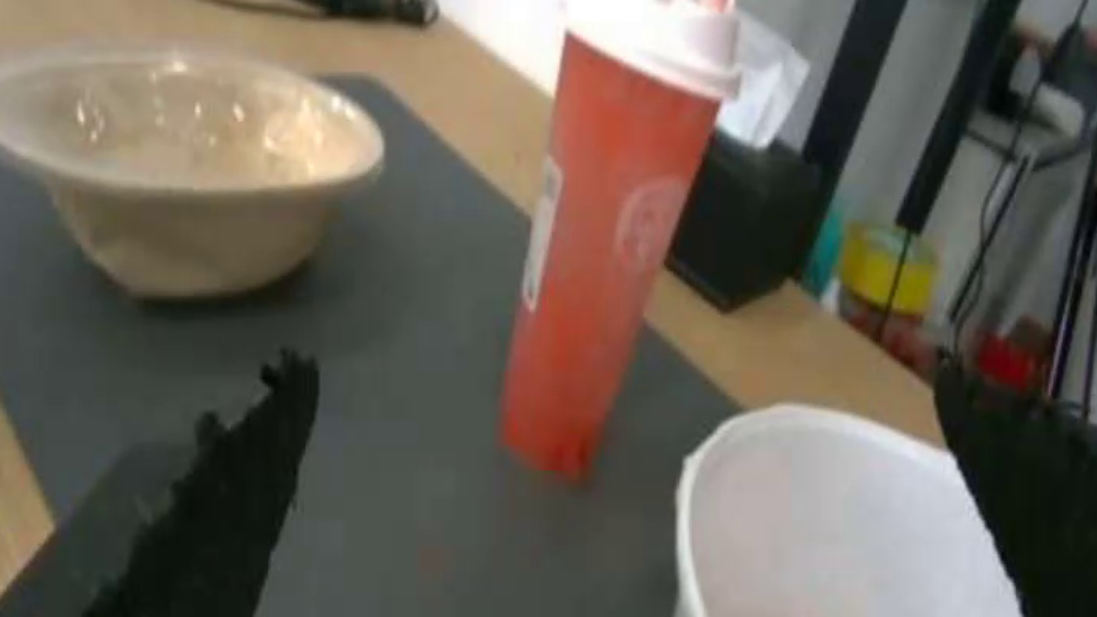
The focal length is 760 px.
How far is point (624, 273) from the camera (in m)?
0.363
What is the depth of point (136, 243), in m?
0.372
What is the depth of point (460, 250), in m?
0.564
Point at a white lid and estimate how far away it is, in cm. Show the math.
Pixel: (678, 42)
Edges: (569, 13), (734, 58)
Span in the image = sqrt((734 - 569)**2 + (58 - 13)**2) = 171 px
Actual span ~ 7.4 cm
Distance = focal length * actual span / span in the image = 760 * 7.4 / 171 = 32.9 cm
